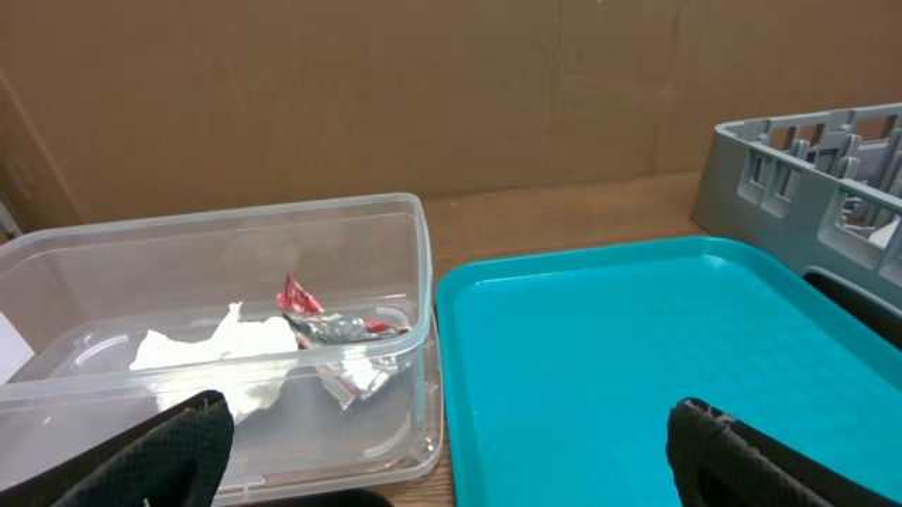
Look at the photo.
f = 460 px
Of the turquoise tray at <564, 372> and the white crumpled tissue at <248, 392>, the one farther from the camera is the turquoise tray.
